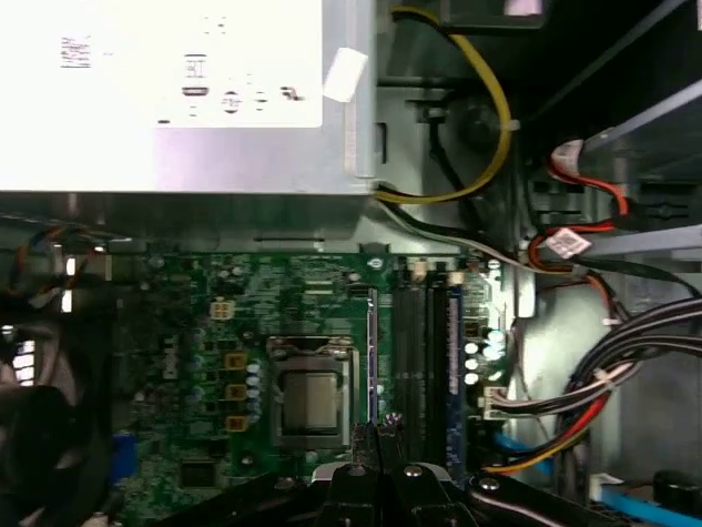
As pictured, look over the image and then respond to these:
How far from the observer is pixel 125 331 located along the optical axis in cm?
26.2

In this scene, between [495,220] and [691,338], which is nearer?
[691,338]

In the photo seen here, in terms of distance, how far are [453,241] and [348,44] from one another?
160 millimetres

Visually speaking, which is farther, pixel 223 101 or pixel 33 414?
pixel 33 414

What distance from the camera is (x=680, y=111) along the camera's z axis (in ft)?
0.530

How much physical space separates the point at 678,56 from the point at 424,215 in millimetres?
149

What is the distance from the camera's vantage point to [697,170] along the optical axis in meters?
0.250

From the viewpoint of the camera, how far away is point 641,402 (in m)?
0.288

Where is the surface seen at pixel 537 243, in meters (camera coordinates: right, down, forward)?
(0.104, -0.011, 0.245)

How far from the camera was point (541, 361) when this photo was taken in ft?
0.935

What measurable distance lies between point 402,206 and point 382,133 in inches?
1.93

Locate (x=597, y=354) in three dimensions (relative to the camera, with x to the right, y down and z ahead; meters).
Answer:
(0.126, 0.047, 0.223)

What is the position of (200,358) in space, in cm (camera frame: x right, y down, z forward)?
(-9.0, 5.7, 26.2)

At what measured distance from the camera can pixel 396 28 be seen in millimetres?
215

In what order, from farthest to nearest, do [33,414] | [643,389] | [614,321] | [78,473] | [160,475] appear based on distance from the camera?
[643,389] > [160,475] > [614,321] > [78,473] > [33,414]

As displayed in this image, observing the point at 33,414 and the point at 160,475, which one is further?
the point at 160,475

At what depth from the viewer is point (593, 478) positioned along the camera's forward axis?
22.6 cm

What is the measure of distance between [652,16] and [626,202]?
0.074m

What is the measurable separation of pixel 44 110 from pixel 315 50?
7.9cm

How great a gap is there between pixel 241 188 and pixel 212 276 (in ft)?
0.496

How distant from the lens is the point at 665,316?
0.207 meters

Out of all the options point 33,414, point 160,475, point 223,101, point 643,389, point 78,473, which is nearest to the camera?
point 223,101

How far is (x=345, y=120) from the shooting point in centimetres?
12.7
